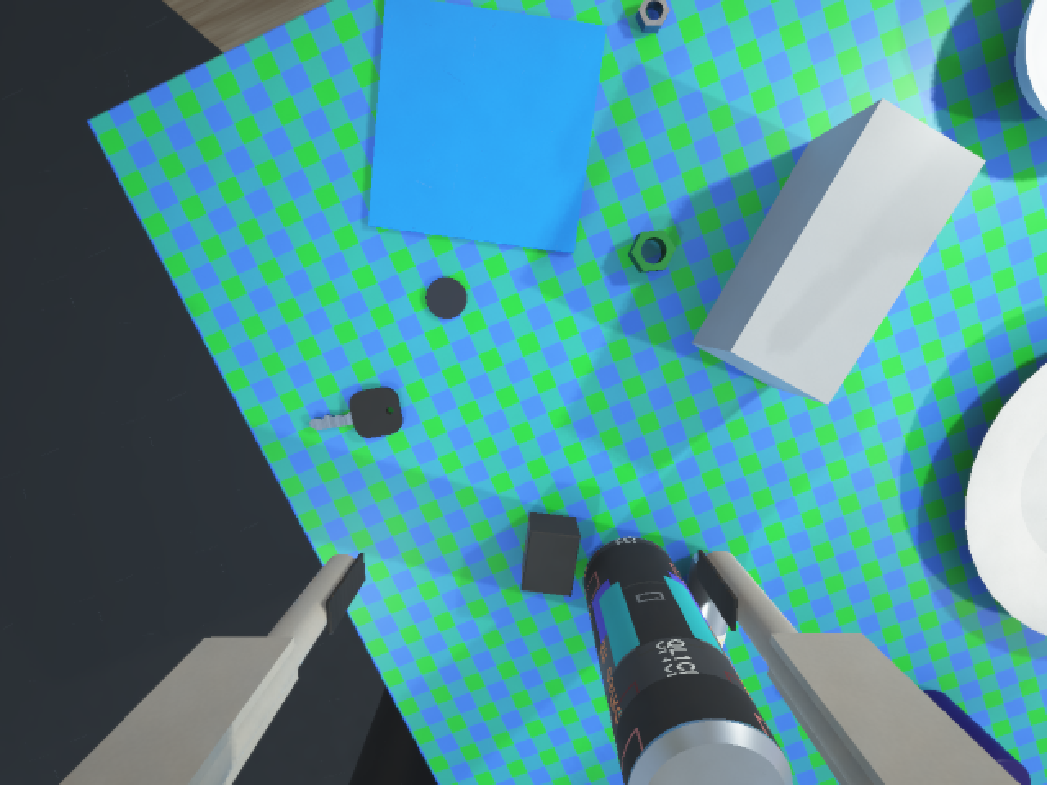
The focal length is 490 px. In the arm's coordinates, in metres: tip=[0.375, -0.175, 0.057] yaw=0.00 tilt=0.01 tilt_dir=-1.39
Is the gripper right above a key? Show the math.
Key: at (367, 414)
Going straight down, the gripper lands at: (528, 451)
Offset right in the picture ~ -0.088 m
Offset up in the picture ~ 0.023 m
Picture right, in the arm's axes = (cos(yaw), sin(yaw)) = (cos(0.00), sin(0.00)) = (1.000, 0.000)
Picture up, in the arm's axes = (-sin(yaw), cos(yaw)) = (0.000, 1.000)
Move = offset right * picture right + offset up * picture up = -0.088 * (1.000, 0.000) + 0.023 * (0.000, 1.000) = (-0.088, 0.023) m
Target = tip + move = (0.375, -0.175) + (-0.088, 0.023) = (0.287, -0.152) m
Length of the move = sqrt((-0.088)**2 + 0.023**2) = 0.091 m
Lined up (within 0.02 m)? 0.091 >= 0.02, so no
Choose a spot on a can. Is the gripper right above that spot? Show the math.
Can: at (671, 677)
Going straight down, the gripper lands at: (528, 451)
Offset right in the picture ~ 0.049 m
Offset up in the picture ~ -0.050 m
Picture right, in the arm's axes = (cos(yaw), sin(yaw)) = (cos(0.00), sin(0.00)) = (1.000, 0.000)
Picture up, in the arm's axes = (-sin(yaw), cos(yaw)) = (0.000, 1.000)
Move = offset right * picture right + offset up * picture up = 0.049 * (1.000, 0.000) + (-0.050) * (0.000, 1.000) = (0.049, -0.050) m
Target = tip + move = (0.375, -0.175) + (0.049, -0.050) = (0.424, -0.225) m
Length of the move = sqrt(0.049**2 + (-0.050)**2) = 0.070 m
Lined up (within 0.02 m)? 0.070 >= 0.02, so no
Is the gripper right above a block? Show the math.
Block: at (550, 553)
Going straight down, the gripper lands at: (528, 451)
Offset right in the picture ~ 0.011 m
Offset up in the picture ~ -0.047 m
Picture right, in the arm's axes = (cos(yaw), sin(yaw)) = (cos(0.00), sin(0.00)) = (1.000, 0.000)
Picture up, in the arm's axes = (-sin(yaw), cos(yaw)) = (0.000, 1.000)
Move = offset right * picture right + offset up * picture up = 0.011 * (1.000, 0.000) + (-0.047) * (0.000, 1.000) = (0.011, -0.047) m
Target = tip + move = (0.375, -0.175) + (0.011, -0.047) = (0.386, -0.222) m
Length of the move = sqrt(0.011**2 + (-0.047)**2) = 0.048 m
Lined up (within 0.02 m)? 0.048 >= 0.02, so no
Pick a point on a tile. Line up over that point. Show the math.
Tile: at (483, 123)
Going straight down, the gripper lands at: (528, 451)
Offset right in the picture ~ -0.021 m
Offset up in the picture ~ 0.169 m
Picture right, in the arm's axes = (cos(yaw), sin(yaw)) = (cos(0.00), sin(0.00)) = (1.000, 0.000)
Picture up, in the arm's axes = (-sin(yaw), cos(yaw)) = (0.000, 1.000)
Move = offset right * picture right + offset up * picture up = -0.021 * (1.000, 0.000) + 0.169 * (0.000, 1.000) = (-0.021, 0.169) m
Target = tip + move = (0.375, -0.175) + (-0.021, 0.169) = (0.354, -0.006) m
Length of the move = sqrt((-0.021)**2 + 0.169**2) = 0.170 m
Lined up already (within 0.02 m)? 0.170 >= 0.02, so no
